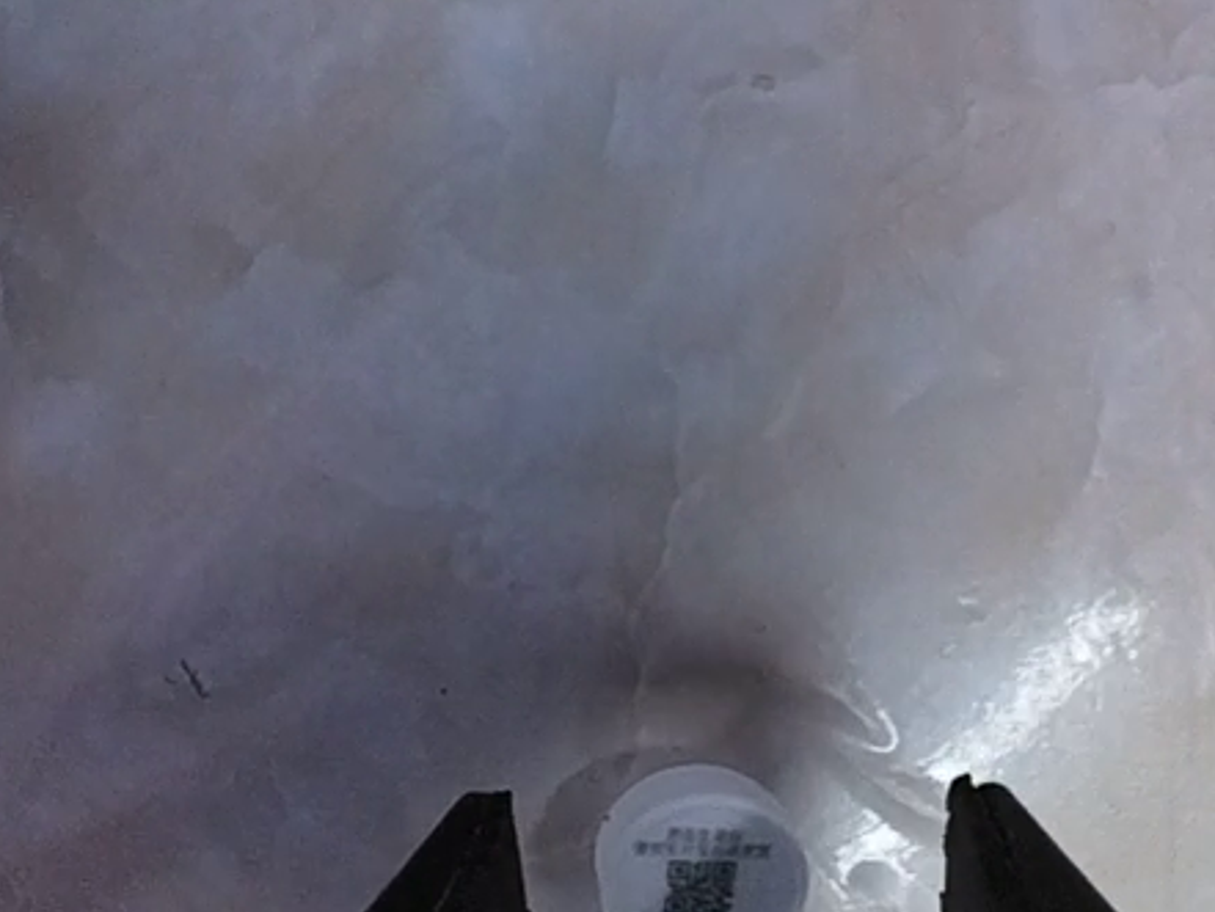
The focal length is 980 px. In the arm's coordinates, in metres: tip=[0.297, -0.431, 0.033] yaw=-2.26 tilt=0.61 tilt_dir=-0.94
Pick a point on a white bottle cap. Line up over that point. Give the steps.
White bottle cap: pixel (703, 874)
Going straight down, the gripper lands at: (713, 793)
Offset right in the image ≈ -0.002 m
Offset up in the image ≈ -0.010 m
Image right, in the arm's axes = (cos(yaw), sin(yaw)) = (cos(-2.26), sin(-2.26)) = (-0.636, -0.772)
Image up, in the arm's axes = (-sin(yaw), cos(yaw)) = (0.772, -0.636)
Move = offset right * image right + offset up * image up = -0.002 * (-0.636, -0.772) + (-0.010) * (0.772, -0.636) = (-0.006, 0.008) m
New position = tip + move = (0.297, -0.431) + (-0.006, 0.008) = (0.291, -0.423) m
Distance to move = sqrt((-0.006)^2 + 0.008^2) = 0.010 m
Lined up to begin with (within 0.02 m)? 0.010 < 0.02, so yes
